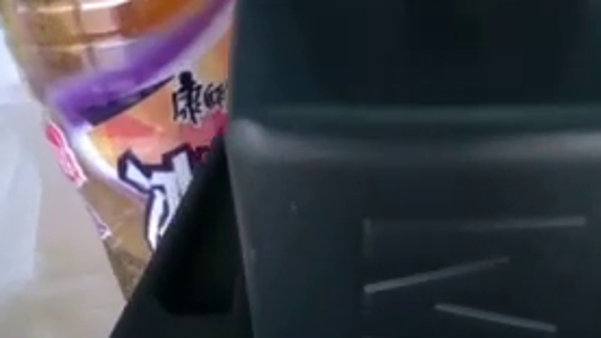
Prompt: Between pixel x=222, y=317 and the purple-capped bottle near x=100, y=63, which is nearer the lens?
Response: pixel x=222, y=317

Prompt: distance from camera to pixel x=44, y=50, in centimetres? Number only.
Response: 16.0

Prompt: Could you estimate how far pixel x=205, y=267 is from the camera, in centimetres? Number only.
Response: 8.8

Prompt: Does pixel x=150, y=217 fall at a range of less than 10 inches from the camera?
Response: yep

